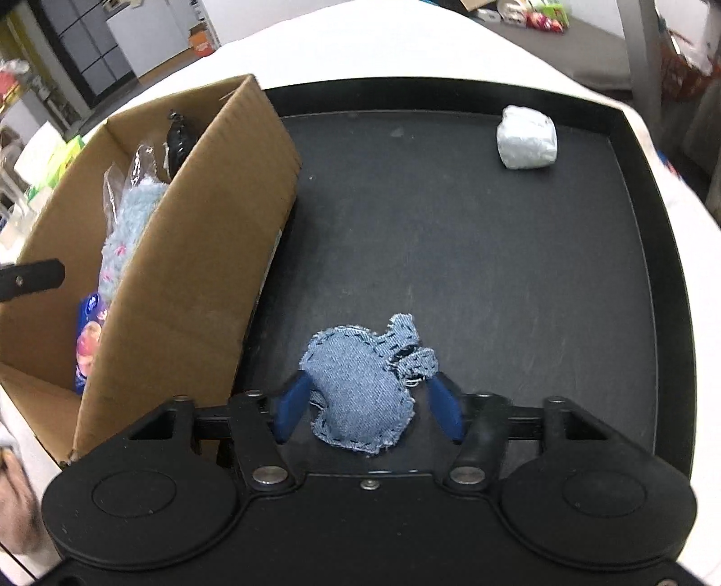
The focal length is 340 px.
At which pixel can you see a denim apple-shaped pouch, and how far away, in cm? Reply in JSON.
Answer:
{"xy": [361, 383], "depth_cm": 13.7}

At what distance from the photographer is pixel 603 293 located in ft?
0.544

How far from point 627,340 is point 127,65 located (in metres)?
3.532

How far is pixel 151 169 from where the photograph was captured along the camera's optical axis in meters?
0.189

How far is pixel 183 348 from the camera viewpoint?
0.122 m

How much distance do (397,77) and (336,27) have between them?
336 mm

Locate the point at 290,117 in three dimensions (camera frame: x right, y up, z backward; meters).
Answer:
(-0.075, 0.170, -0.281)

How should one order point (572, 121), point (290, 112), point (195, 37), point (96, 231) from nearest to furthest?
point (96, 231) → point (572, 121) → point (290, 112) → point (195, 37)

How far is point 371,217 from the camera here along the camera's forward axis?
0.698 feet

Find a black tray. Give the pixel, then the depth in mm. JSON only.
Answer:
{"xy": [496, 235], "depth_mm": 193}

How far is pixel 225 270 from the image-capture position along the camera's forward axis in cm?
14.5

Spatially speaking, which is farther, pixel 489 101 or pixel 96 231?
pixel 489 101

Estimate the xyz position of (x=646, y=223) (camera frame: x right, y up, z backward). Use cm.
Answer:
(19.1, 5.1, -16.8)

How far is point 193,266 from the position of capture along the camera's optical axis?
4.90 inches

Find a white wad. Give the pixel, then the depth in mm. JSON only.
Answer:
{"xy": [527, 138], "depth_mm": 192}

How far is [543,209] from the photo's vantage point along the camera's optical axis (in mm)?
196

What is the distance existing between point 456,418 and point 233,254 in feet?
0.396

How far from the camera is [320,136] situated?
0.260 m

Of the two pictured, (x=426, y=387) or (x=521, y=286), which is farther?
(x=521, y=286)

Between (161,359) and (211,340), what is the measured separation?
0.101 feet
